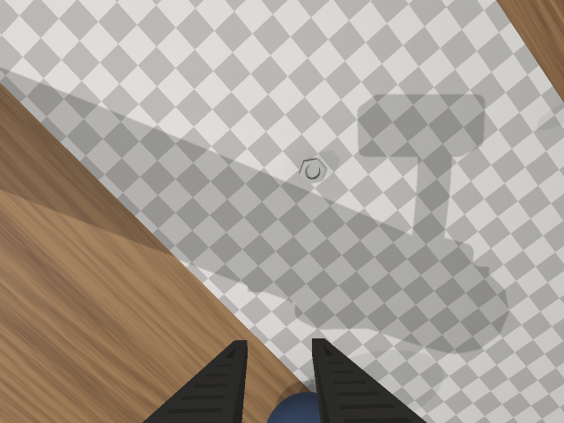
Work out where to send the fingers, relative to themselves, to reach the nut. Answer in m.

0.020 m to the right, 0.042 m up, 0.101 m forward

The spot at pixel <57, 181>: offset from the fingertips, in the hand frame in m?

0.128 m to the left, 0.040 m up, 0.110 m forward

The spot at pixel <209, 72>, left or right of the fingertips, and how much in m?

0.037 m to the left

